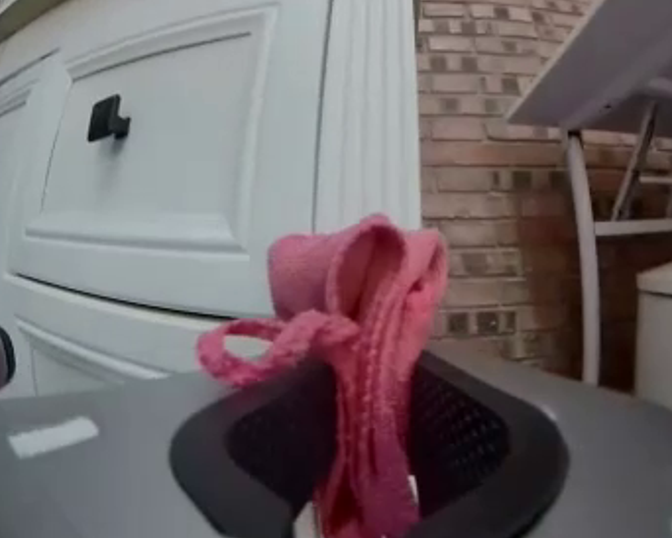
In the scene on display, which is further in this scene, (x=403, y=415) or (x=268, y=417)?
(x=403, y=415)

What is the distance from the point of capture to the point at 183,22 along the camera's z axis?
0.160 meters

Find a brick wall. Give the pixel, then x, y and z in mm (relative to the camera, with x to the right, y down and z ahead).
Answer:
(486, 81), at (359, -439, 559)

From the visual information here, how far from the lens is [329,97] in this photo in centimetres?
13.8

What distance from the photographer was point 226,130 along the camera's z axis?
0.155 metres

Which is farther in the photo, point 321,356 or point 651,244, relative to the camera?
point 651,244

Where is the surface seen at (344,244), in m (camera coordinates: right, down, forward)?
(0.003, -0.007, 0.091)

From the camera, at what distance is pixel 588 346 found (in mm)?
445

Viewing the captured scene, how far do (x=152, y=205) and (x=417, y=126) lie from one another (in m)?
0.161

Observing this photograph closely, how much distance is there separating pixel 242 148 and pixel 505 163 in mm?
609

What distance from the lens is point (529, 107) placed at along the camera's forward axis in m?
0.411

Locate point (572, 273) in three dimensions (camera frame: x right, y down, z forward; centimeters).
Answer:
(49.8, 3.6, 52.9)

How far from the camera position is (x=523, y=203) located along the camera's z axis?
1.809ft

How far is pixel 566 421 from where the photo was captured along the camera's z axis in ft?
0.169

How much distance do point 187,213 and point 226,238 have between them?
0.033m

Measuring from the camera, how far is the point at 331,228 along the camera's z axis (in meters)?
0.140

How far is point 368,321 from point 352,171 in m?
0.077

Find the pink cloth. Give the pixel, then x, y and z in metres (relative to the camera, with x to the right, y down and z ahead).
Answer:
(360, 350), at (0.007, 0.024, 0.089)

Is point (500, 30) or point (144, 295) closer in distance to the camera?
point (144, 295)
